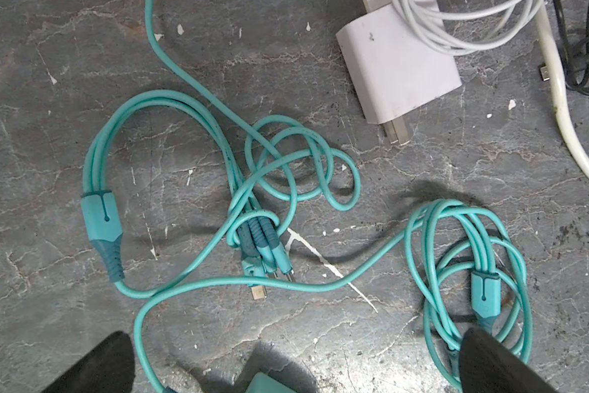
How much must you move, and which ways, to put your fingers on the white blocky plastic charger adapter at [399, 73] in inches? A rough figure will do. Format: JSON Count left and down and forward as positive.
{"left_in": -2, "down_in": -2, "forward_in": 4}
